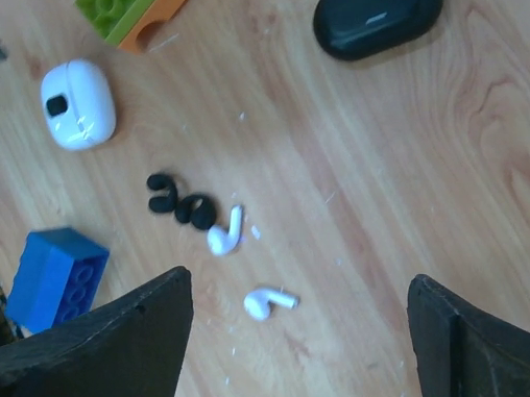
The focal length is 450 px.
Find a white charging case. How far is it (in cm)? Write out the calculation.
Position in the image: (76, 95)
Opposite edges: (64, 64), (91, 146)
Span in the image = sqrt((91 - 64)^2 + (146 - 64)^2) = 86 px
Real span ≈ 5.3 cm
Distance from the camera = focal length * real span / span in the image = 450 * 5.3 / 86 = 27.7 cm
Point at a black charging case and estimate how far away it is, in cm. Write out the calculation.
Position in the image: (375, 11)
Opposite edges: (314, 19), (436, 19)
Span in the image = 436 - 314 = 122 px
Real span ≈ 6.1 cm
Distance from the camera = focal length * real span / span in the image = 450 * 6.1 / 122 = 22.5 cm
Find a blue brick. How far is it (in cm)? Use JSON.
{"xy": [62, 267], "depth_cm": 28.0}
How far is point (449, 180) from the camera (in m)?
0.239
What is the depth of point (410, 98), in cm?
24.1
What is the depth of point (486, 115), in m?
0.231
